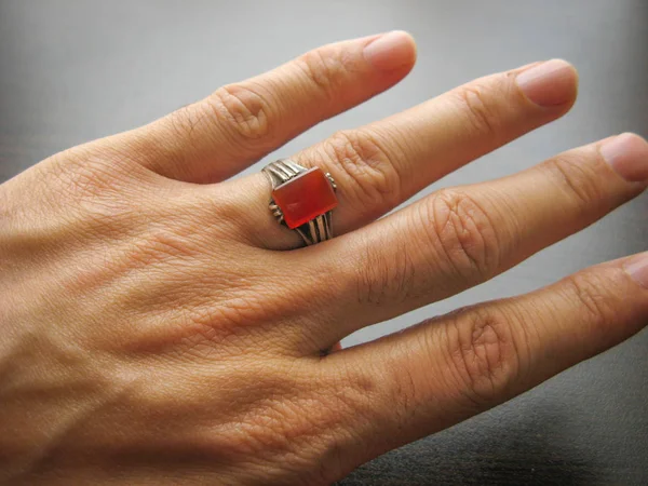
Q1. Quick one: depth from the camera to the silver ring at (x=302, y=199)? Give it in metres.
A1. 0.206 metres

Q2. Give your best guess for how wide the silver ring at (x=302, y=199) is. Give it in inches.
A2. 0.8 inches

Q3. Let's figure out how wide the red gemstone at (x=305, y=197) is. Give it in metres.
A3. 0.010 metres

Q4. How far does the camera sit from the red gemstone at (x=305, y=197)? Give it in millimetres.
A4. 206 millimetres

